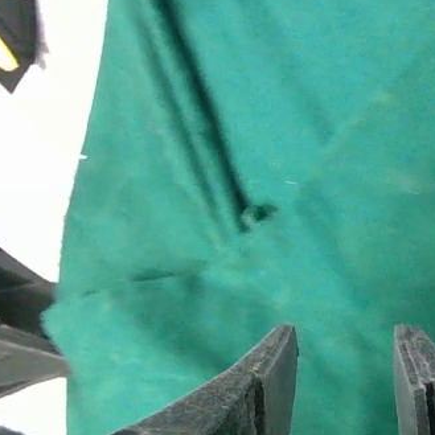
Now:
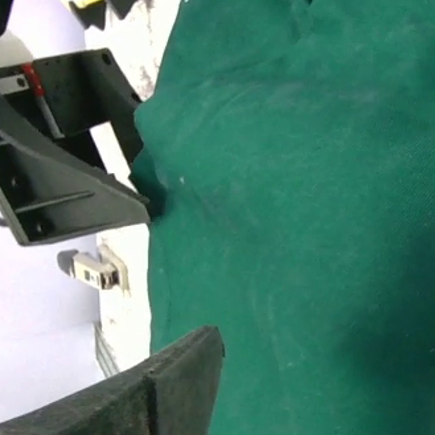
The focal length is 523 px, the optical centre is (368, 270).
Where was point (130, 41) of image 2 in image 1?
[22, 101]
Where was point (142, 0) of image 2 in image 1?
[33, 66]
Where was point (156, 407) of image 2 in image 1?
on the gripper
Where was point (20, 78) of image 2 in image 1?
out of view
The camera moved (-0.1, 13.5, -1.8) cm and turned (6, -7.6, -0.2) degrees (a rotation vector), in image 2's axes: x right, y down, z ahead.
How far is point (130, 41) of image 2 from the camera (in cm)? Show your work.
Match in image 1: (22, 101)
Lens distortion: too large to triangulate
Estimated depth: about 53.4 cm
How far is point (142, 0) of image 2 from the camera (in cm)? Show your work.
Match in image 1: (33, 66)
Lens distortion: too large to triangulate
Estimated depth: about 49.0 cm
